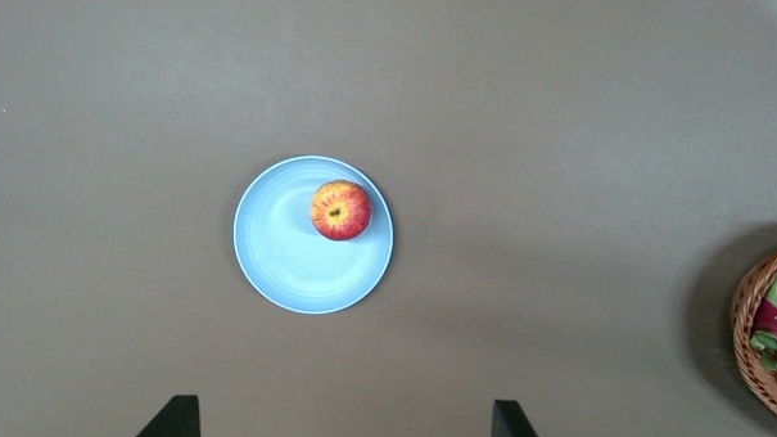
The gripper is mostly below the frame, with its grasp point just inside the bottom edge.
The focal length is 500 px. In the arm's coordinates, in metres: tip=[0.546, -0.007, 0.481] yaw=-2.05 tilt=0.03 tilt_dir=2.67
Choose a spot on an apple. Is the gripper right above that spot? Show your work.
Apple: at (340, 203)
Where the gripper would land: (370, 243)
Gap right in the image ≈ -0.031 m
Gap up in the image ≈ 0.054 m
Image right, in the arm's axes = (cos(yaw), sin(yaw)) = (cos(-2.05), sin(-2.05)) = (-0.461, -0.887)
Image up, in the arm's axes = (-sin(yaw), cos(yaw)) = (0.887, -0.461)
Move = gap right × image right + gap up × image up = -0.031 × (-0.461, -0.887) + 0.054 × (0.887, -0.461) = (0.062, 0.003) m
Target = tip + move = (0.546, -0.007) + (0.062, 0.003) = (0.608, -0.004) m
Length of the move = √(0.062² + 0.003²) = 0.062 m
Lined up (within 0.02 m)? 0.062 ≥ 0.02, so no
